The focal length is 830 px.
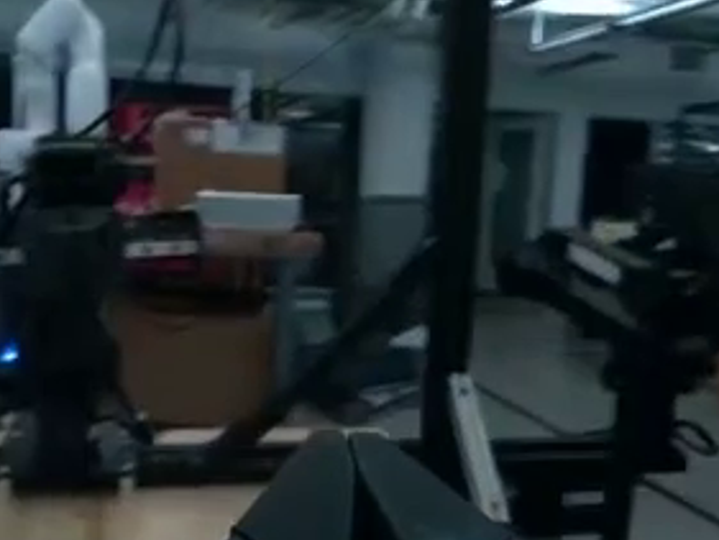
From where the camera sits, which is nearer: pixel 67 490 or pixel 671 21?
pixel 67 490

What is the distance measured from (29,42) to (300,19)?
2.962 m

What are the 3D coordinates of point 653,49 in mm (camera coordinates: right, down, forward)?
(1824, -1366, 5490)

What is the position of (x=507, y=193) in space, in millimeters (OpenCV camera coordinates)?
(907, -468, 5321)

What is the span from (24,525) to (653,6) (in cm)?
533.6

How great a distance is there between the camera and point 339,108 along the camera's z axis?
5.112 m

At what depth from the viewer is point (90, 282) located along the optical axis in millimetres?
546

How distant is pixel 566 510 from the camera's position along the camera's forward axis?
0.857m

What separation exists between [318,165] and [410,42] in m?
0.939

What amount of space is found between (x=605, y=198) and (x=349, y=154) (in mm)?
1669

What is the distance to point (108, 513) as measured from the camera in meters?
0.683

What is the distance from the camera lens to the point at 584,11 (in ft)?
17.502

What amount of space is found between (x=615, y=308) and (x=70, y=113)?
5.728 feet

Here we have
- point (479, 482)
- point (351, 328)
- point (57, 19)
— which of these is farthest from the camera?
point (57, 19)

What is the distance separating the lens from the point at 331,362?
836 millimetres

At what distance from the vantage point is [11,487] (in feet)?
2.322

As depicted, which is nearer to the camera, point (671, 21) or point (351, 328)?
point (351, 328)

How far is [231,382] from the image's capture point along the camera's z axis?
2523 millimetres

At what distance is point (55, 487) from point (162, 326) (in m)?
1.756

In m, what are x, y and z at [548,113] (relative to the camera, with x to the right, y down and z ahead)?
(1.160, -0.960, 5.373)

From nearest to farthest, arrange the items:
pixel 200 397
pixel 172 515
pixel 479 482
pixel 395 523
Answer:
pixel 395 523, pixel 172 515, pixel 479 482, pixel 200 397

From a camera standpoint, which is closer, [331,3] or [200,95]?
[200,95]

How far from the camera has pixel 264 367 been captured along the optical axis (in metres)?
2.549
